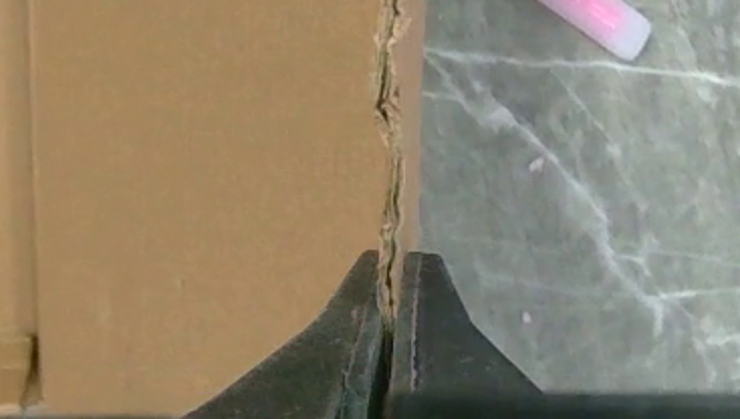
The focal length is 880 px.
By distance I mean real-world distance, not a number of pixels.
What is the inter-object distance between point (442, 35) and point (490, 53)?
0.026 metres

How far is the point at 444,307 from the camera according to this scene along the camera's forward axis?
0.373ft

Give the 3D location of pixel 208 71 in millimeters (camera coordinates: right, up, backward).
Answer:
(-40, 35, -223)

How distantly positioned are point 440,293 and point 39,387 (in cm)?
27.7

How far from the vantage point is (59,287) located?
0.326 meters

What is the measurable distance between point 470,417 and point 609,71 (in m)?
0.415

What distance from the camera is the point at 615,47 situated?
1.358 feet

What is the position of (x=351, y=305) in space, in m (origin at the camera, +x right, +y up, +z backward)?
(-0.002, -0.012, -0.116)

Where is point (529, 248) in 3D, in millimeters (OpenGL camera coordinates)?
(79, -19, -431)

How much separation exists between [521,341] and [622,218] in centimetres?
8.1

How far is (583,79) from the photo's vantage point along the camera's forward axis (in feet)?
1.388

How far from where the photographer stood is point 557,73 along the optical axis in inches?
16.50

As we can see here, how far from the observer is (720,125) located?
448 millimetres

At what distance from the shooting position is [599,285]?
44.5 cm

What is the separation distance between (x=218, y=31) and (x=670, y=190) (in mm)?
302

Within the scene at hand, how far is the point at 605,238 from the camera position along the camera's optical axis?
1.449 feet

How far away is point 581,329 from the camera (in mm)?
447
